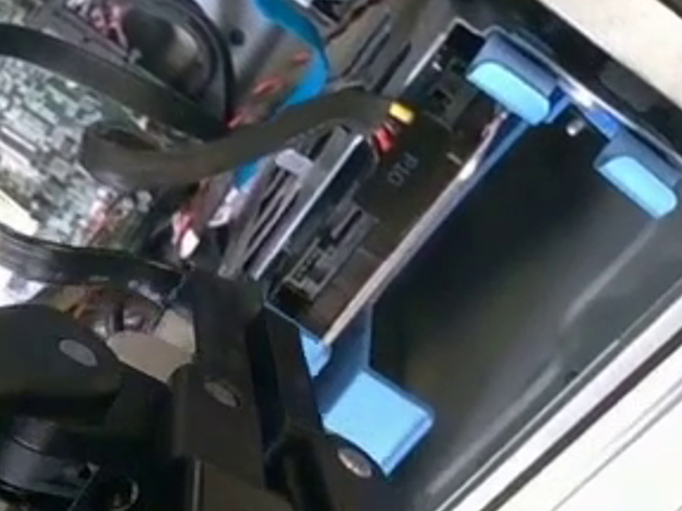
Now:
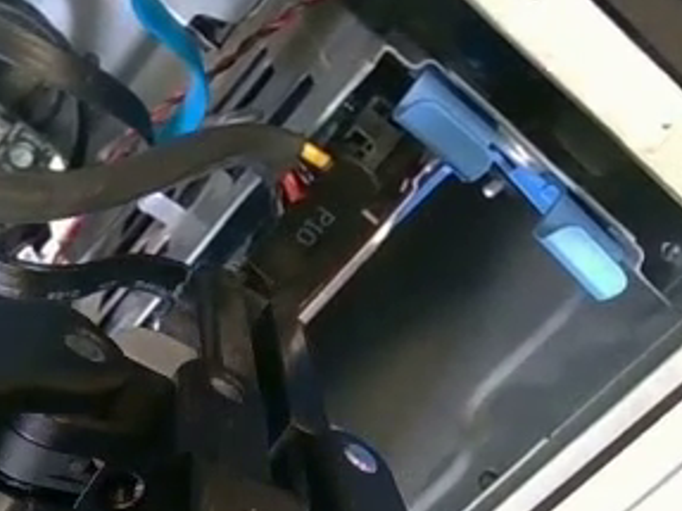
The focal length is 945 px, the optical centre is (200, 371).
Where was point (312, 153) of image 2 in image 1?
[398, 110]
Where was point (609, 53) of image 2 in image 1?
[635, 11]
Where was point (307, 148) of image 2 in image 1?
[394, 107]
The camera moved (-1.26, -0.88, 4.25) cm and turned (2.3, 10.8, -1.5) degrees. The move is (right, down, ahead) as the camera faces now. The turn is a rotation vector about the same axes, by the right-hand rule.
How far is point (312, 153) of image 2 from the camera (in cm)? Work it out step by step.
In image 1: (398, 110)
Lens distortion: small
Without the rotation = (398, 110) rotated by (-2.3, -10.8, 1.5) degrees = (222, 158)
Parallax in x = 222 - 312 = -90 px
Pixels from centre = 222 - 200 = 22 px
Depth = (focal length * move right - pixels from centre * move ahead) / parallax = (945 * (-1.26) - 22 * 4.25) / (-90) = (-1190.7 - 93.5) / (-90) = -1284.2 / (-90) = 14.3 cm
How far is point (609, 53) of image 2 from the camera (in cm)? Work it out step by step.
In image 1: (635, 11)
Lens distortion: small
Without the rotation = (635, 11) rotated by (-2.3, -10.8, 1.5) degrees = (438, 84)
Parallax in x = 438 - 609 = -171 px
Pixels from centre = 438 - 200 = 238 px
Depth = (focal length * move right - pixels from centre * move ahead) / parallax = (945 * (-1.26) - 238 * 4.25) / (-171) = (-1190.7 - 1011.5) / (-171) = -2202.2 / (-171) = 12.9 cm
